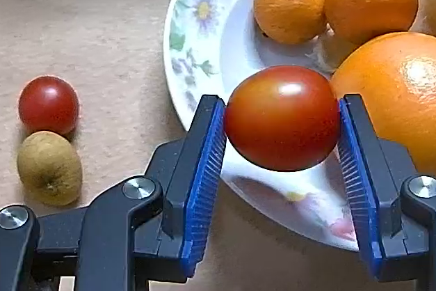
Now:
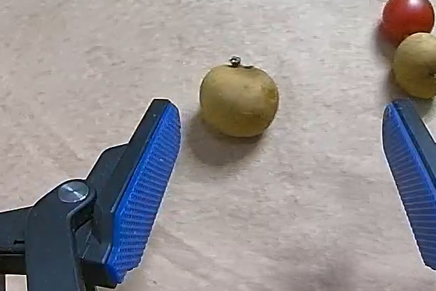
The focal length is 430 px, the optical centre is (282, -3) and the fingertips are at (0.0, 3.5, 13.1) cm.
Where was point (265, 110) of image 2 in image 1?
out of view
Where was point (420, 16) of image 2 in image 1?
[54, 107]
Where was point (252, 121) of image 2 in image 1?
out of view
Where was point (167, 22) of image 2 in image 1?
out of view
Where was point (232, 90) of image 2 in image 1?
out of view
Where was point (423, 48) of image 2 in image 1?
[34, 153]
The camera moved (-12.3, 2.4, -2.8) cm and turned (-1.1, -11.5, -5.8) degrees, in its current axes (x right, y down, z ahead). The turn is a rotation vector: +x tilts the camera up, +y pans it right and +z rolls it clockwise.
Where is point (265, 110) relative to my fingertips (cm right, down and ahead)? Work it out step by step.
In image 1: out of view, so can't triangulate
Depth by eye ≈ 14.4 cm
Right of the camera = (x − centre x) × depth / focal length = (265 − 282) × 14.4 / 430 = -0.6 cm
Down from the camera = (y − centre y) × depth / focal length = (110 − (-3)) × 14.4 / 430 = 3.8 cm
Offset = (right, down, depth) − fingertips = (-0.6, 3.8, 14.4) − (0.0, 3.5, 13.1) = (-0.6, 0.3, 1.3) cm
Is that point where the fingertips would close? maybe
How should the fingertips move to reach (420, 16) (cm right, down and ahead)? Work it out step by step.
In image 1: (54, 107)
Lens distortion: too large to triangulate
Depth by eye ≈ 18.5 cm
Right of the camera ≈ 6.2 cm
Down from the camera ≈ 0.9 cm
Offset = (right, down, depth) − fingertips = (6.2, 0.9, 18.5) − (0.0, 3.5, 13.1) = (6.2, -2.6, 5.4) cm
Is that point where the fingertips would close? no
